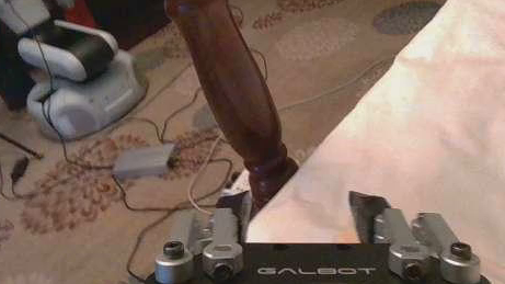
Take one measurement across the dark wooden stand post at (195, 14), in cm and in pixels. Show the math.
Physical size ~ 7.4 cm
Opposite edges: (177, 23), (226, 1)
Apparent size = sqrt((226 - 177)**2 + (23 - 1)**2) = 54 px
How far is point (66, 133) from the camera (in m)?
2.093
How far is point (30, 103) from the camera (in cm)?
213.7
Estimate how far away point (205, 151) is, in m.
1.743
